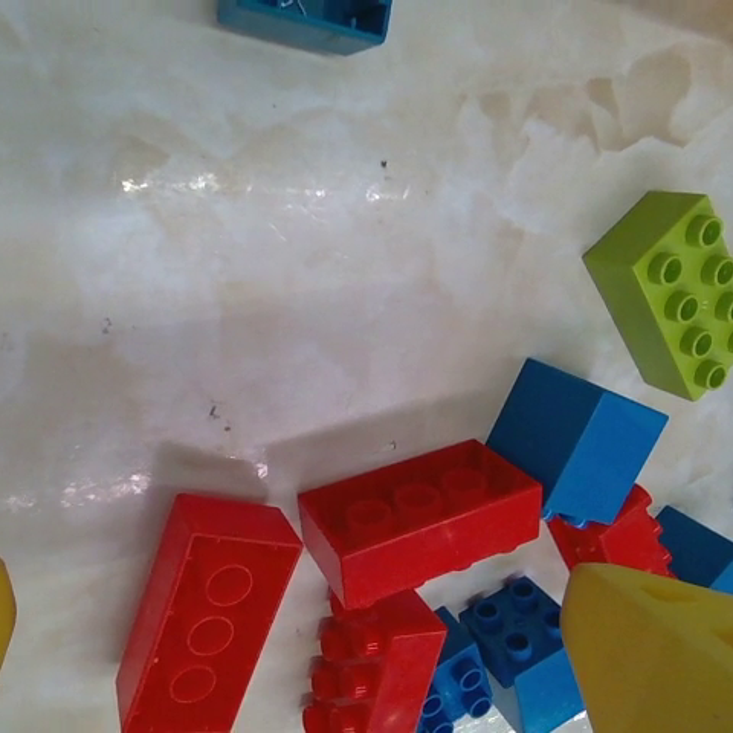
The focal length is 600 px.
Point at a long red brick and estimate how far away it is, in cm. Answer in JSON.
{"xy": [425, 519], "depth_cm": 16.8}
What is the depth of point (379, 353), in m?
0.17
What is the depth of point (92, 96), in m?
0.13
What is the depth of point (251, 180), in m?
0.15
